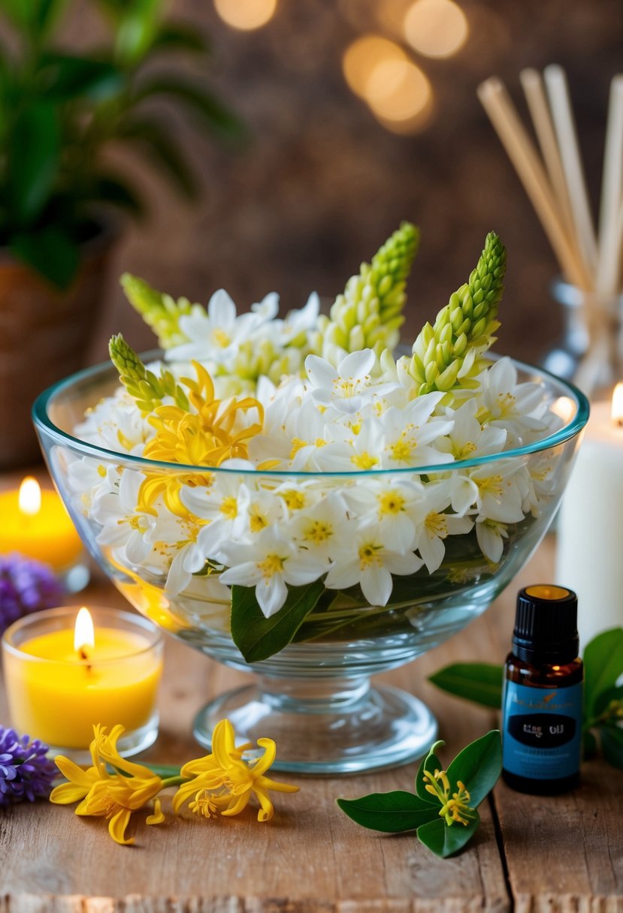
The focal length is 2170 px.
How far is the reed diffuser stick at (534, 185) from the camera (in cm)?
103.7
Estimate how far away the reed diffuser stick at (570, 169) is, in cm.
105.6
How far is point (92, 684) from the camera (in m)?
0.811
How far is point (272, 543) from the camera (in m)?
0.774
